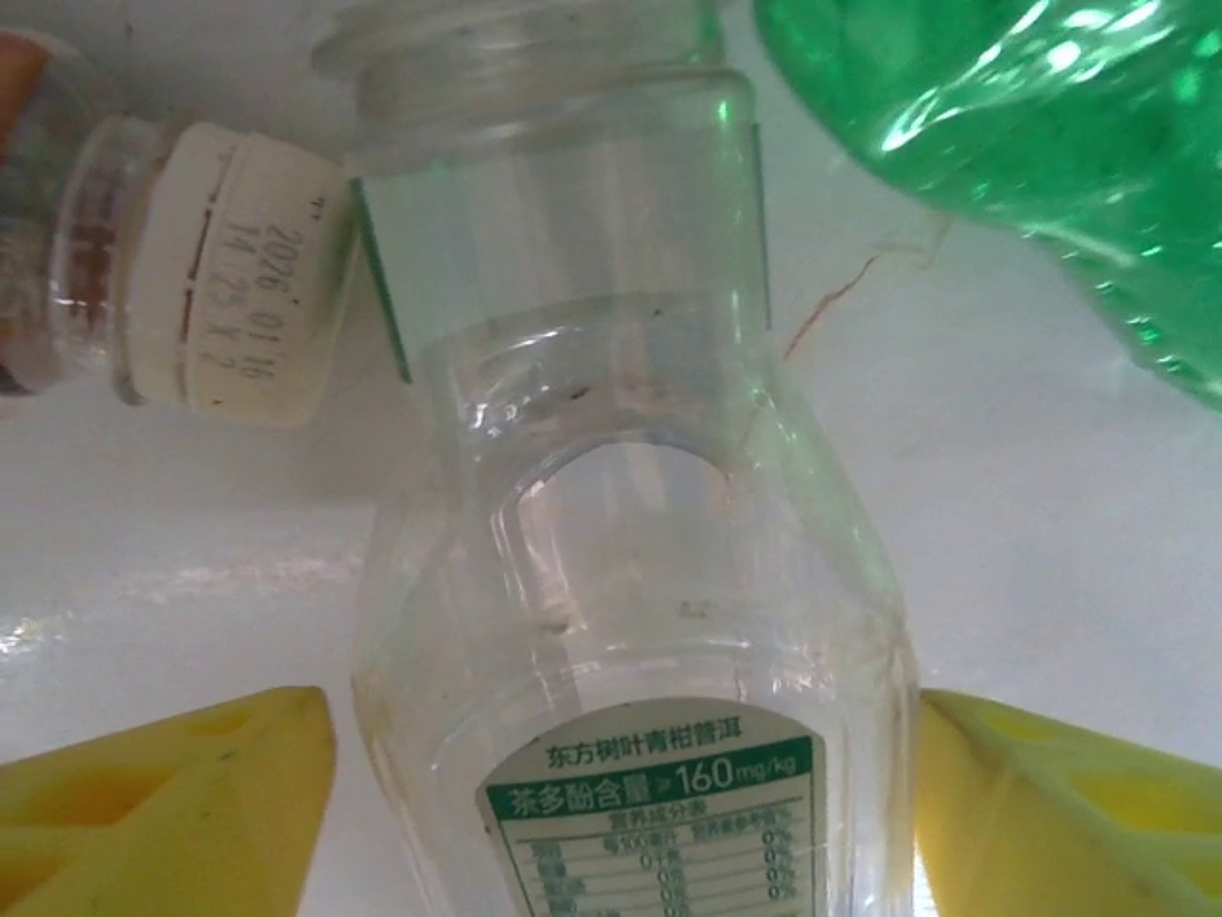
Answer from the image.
[request] Whats the length of the white cap
A: 0.030 meters
B: 0.049 meters
C: 0.018 meters
D: 0.081 meters
[reply] A
